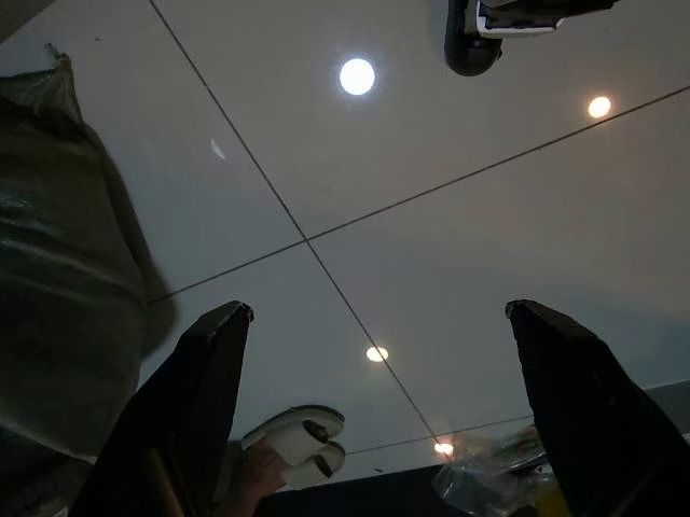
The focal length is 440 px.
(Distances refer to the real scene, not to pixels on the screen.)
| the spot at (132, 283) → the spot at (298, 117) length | 14 inches |
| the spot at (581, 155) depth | 23 inches |
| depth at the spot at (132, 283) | 26 inches |
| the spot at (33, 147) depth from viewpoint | 21 inches |
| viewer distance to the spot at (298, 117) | 23 inches |
